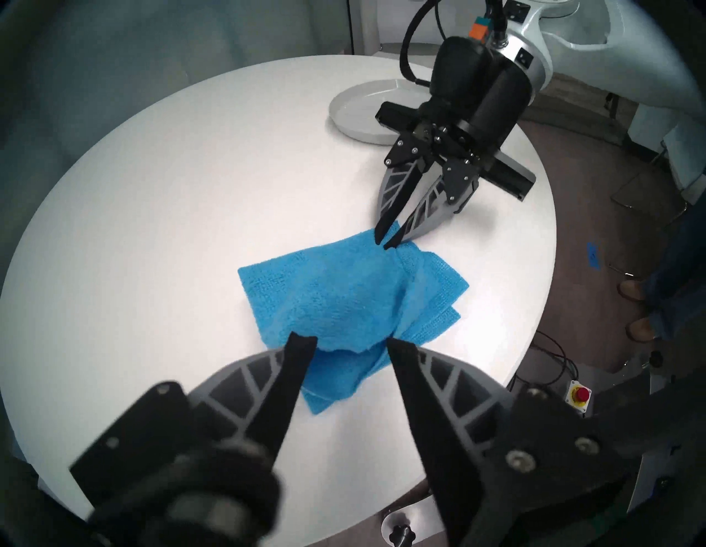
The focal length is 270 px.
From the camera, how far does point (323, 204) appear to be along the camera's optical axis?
0.282 meters

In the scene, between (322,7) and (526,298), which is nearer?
(526,298)

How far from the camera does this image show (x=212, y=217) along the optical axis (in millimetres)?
290

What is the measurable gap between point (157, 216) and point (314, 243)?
21.4 centimetres

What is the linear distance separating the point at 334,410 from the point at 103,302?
0.262 meters

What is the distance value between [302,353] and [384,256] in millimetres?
135

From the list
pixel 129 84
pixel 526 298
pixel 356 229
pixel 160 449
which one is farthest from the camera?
pixel 129 84

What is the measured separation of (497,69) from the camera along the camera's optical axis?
0.170 m

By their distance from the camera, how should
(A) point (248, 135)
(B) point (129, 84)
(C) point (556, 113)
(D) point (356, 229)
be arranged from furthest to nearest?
(C) point (556, 113) > (B) point (129, 84) > (A) point (248, 135) > (D) point (356, 229)

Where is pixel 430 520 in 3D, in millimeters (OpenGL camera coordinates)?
(201, -634, -574)

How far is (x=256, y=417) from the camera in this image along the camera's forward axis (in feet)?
0.223

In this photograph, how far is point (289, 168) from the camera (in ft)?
1.071

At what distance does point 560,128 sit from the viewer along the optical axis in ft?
5.435

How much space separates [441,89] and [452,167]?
5.8 cm

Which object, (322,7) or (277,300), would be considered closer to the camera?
(277,300)

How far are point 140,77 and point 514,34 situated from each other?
3.105 feet

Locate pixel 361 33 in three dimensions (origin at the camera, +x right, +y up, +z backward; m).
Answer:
(0.069, 1.575, -1.561)

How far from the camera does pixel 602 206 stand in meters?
1.207

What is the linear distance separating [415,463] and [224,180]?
13.97 inches

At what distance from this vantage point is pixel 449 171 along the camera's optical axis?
205 mm

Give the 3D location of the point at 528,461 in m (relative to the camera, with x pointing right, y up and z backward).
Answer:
(0.039, -0.041, -0.050)

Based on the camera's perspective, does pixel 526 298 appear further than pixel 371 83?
No

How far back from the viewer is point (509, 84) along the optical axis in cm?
17.4
